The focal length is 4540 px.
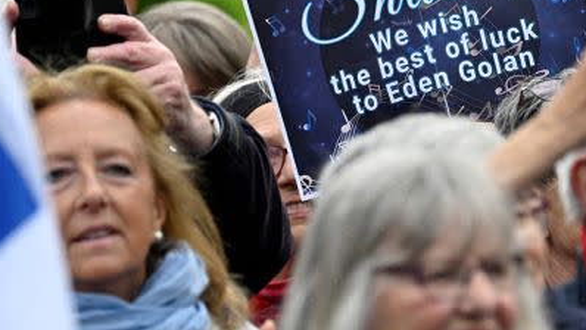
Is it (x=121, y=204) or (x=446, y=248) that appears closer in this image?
(x=446, y=248)

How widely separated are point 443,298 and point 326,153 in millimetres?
3106

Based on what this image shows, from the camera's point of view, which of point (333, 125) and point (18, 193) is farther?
point (333, 125)

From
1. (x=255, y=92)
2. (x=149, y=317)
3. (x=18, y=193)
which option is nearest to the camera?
(x=18, y=193)

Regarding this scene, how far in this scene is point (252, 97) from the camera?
37.9 feet

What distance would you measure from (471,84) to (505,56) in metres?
0.11

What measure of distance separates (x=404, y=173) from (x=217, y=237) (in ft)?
8.32

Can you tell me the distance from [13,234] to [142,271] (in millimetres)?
2325

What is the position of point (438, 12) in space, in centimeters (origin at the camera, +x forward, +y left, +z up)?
(1013, -32, 34)

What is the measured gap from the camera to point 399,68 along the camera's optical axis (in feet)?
33.1

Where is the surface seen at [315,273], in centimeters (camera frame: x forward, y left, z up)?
(720, -4, -17)

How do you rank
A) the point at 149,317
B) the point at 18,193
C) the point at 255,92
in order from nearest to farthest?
the point at 18,193, the point at 149,317, the point at 255,92

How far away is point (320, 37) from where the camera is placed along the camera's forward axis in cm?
1013

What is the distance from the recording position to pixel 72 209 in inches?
350

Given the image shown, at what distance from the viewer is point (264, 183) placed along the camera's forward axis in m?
10.2

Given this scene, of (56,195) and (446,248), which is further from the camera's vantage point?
(56,195)

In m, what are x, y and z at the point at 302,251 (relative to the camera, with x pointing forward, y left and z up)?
(7.29, -0.02, -0.14)

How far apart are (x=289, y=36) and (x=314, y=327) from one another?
3002 millimetres

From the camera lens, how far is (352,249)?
23.3 feet

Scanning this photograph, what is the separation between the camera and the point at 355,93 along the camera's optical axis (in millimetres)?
10095

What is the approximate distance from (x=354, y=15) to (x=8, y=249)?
3451mm

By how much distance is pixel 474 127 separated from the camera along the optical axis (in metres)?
7.93

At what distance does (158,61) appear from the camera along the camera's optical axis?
32.6 ft
